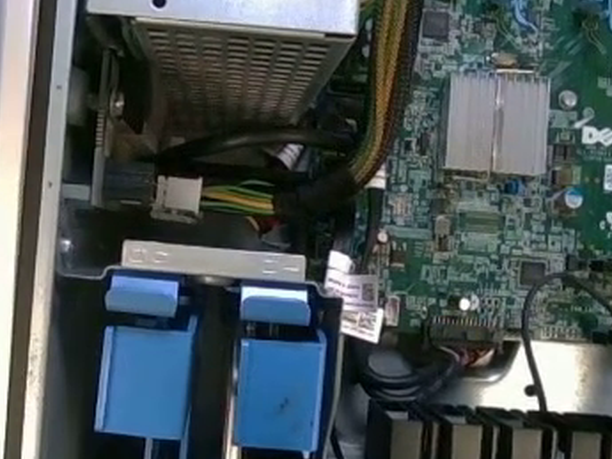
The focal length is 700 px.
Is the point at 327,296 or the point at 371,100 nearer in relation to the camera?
the point at 327,296

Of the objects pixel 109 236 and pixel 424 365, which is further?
pixel 424 365

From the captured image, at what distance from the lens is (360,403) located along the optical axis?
0.310 metres

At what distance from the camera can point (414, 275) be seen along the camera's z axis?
0.310m

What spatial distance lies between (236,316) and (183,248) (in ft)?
0.075

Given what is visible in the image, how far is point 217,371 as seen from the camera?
0.597ft

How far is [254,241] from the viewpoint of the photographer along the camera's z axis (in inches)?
10.10

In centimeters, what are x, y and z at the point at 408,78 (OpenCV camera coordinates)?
(3.3, -4.9, 23.3)

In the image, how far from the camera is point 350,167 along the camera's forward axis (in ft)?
0.770

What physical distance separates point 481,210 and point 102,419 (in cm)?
20.5

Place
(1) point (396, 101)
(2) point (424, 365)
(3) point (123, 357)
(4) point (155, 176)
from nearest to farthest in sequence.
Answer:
(3) point (123, 357), (4) point (155, 176), (1) point (396, 101), (2) point (424, 365)

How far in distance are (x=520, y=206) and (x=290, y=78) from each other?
0.497 feet

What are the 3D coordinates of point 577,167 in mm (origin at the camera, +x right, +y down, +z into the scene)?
(118, -27, 319)

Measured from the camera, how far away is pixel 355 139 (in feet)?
0.788

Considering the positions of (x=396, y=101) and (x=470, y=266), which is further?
(x=470, y=266)

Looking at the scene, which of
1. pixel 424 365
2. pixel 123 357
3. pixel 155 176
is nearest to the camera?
pixel 123 357

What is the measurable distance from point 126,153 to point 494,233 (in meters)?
0.177

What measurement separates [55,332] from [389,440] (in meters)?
0.126

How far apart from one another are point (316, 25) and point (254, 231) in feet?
0.356

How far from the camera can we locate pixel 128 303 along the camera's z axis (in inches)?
6.30

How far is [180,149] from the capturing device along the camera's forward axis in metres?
0.229

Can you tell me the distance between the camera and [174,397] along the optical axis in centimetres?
16.3

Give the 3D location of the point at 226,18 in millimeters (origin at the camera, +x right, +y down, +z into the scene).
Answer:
(-18, -48, 157)
